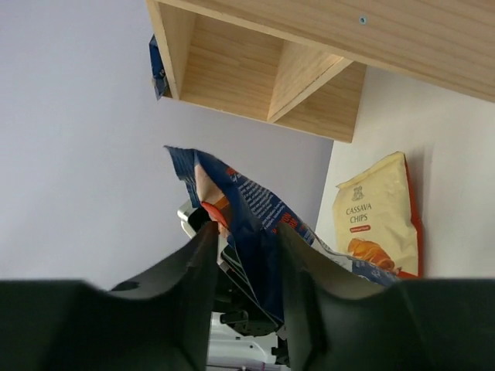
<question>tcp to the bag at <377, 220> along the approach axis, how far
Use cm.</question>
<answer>19.2 cm</answer>
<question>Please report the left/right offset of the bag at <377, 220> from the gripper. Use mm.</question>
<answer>right by 206 mm</answer>
